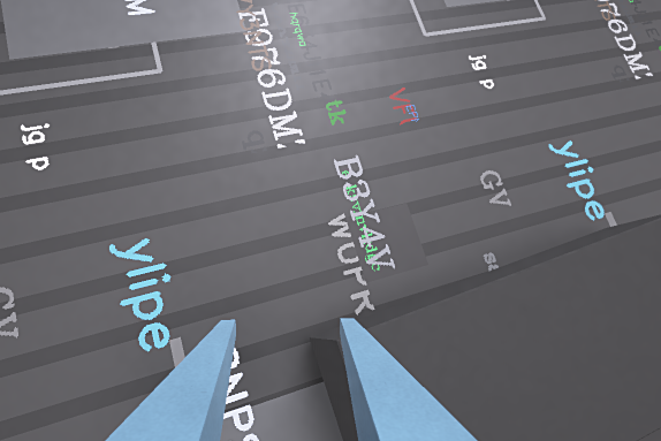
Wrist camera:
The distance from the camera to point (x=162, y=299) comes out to 19.5 centimetres.
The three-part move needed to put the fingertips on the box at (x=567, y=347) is 11.5 centimetres right, 3.8 centimetres down and 4.5 centimetres forward.
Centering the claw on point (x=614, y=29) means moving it 22.8 centimetres right and 10.4 centimetres up.
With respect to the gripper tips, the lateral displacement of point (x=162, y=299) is 5.6 centimetres left.
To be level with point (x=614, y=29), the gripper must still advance 20.8 centimetres.
